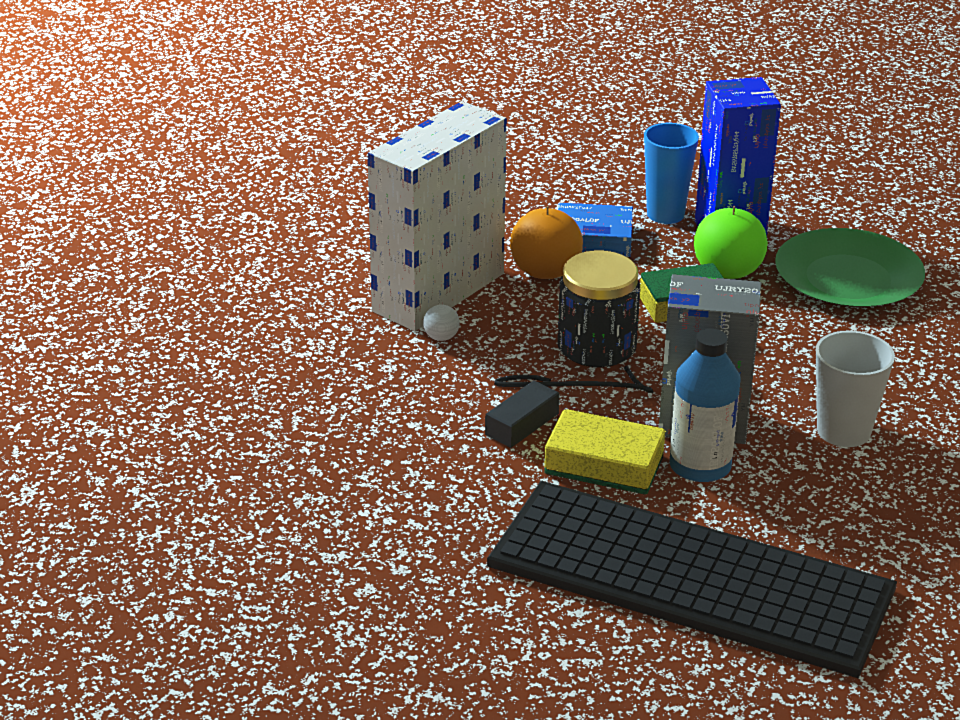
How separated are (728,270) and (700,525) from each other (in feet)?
1.471

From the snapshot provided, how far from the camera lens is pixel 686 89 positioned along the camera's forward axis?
2.654 metres

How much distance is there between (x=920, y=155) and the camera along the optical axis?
98.59 inches

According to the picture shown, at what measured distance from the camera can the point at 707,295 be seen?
1.929 meters

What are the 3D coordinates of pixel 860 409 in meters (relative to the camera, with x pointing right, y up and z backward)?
(0.383, -0.050, -1.955)

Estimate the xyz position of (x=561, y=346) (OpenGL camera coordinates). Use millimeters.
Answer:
(89, 15, -2111)

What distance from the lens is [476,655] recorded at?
173.0 centimetres

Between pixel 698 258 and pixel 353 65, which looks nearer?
pixel 698 258

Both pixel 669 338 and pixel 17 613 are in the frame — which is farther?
pixel 669 338

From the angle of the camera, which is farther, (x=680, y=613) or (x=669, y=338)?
(x=669, y=338)

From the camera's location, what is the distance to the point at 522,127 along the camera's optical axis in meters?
2.558

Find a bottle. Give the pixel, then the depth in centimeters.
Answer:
(705, 411), 189.0 centimeters

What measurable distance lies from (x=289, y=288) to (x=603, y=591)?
2.063 ft

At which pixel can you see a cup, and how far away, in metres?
(850, 385), 1.934 metres

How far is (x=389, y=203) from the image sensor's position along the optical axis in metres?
2.088

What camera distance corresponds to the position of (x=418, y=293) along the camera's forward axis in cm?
213.4

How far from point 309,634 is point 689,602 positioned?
345 mm

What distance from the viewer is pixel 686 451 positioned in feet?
6.316

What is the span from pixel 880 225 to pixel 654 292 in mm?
360
